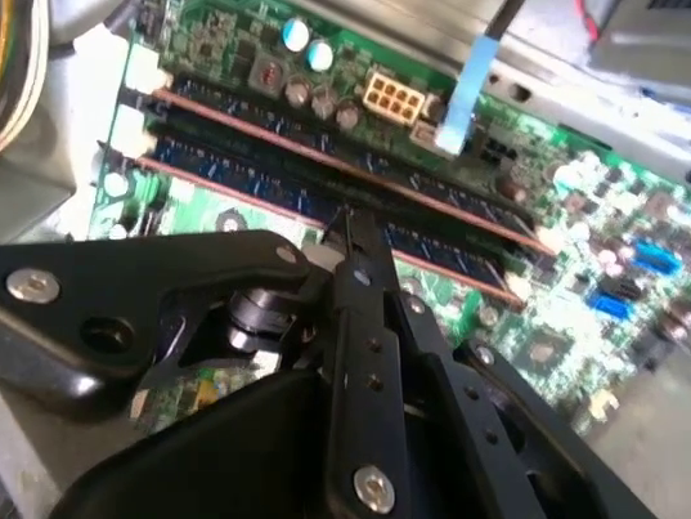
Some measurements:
lens-to-green motherboard @ (600, 202) distance (m):
0.198
sensor-to-spot at pixel (314, 281) distance (m):
0.116
camera depth of the spot at pixel (483, 9) (m):
0.181
more remote of the spot at pixel (604, 83) and the spot at pixel (122, 103):
spot at pixel (604, 83)
